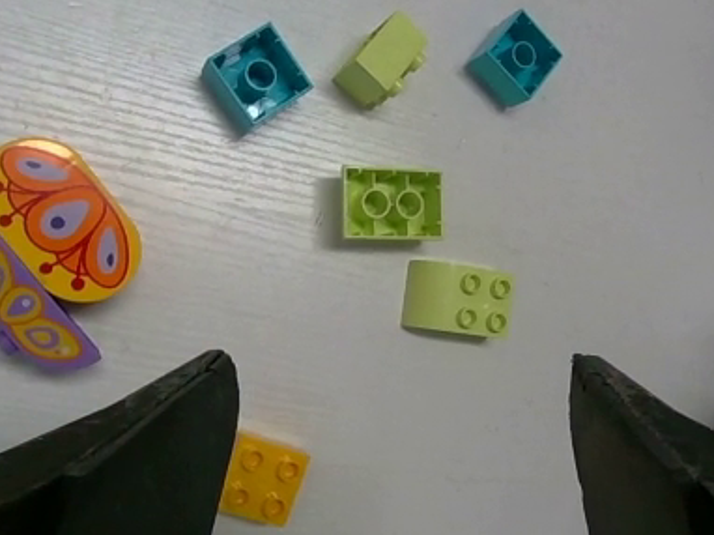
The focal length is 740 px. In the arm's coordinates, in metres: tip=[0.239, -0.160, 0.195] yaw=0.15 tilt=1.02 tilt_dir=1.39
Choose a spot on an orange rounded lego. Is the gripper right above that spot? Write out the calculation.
Orange rounded lego: pixel (40, 195)
Where the gripper would land: (214, 345)
Error right in the image ~ -0.068 m
Error up in the image ~ 0.054 m
Image right, in the arm's axes = (cos(yaw), sin(yaw)) = (cos(0.15), sin(0.15)) = (0.989, 0.149)
Image up, in the arm's axes = (-sin(yaw), cos(yaw)) = (-0.149, 0.989)
Move = error right * image right + error up * image up = -0.068 * (0.989, 0.149) + 0.054 * (-0.149, 0.989) = (-0.075, 0.043) m
Target = tip + move = (0.239, -0.160) + (-0.075, 0.043) = (0.164, -0.117) m
Length of the move = sqrt((-0.075)**2 + 0.043**2) = 0.086 m
Lined up (within 0.02 m)? 0.086 >= 0.02, so no
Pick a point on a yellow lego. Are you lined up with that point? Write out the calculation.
Yellow lego: pixel (264, 477)
Where the gripper would land: (214, 345)
Error right in the image ~ 0.018 m
Error up in the image ~ -0.054 m
Image right, in the arm's axes = (cos(yaw), sin(yaw)) = (cos(0.15), sin(0.15)) = (0.989, 0.149)
Image up, in the arm's axes = (-sin(yaw), cos(yaw)) = (-0.149, 0.989)
Move = error right * image right + error up * image up = 0.018 * (0.989, 0.149) + (-0.054) * (-0.149, 0.989) = (0.026, -0.051) m
Target = tip + move = (0.239, -0.160) + (0.026, -0.051) = (0.265, -0.211) m
Length of the move = sqrt(0.026**2 + (-0.051)**2) = 0.057 m
Lined up (within 0.02 m)? 0.057 >= 0.02, so no
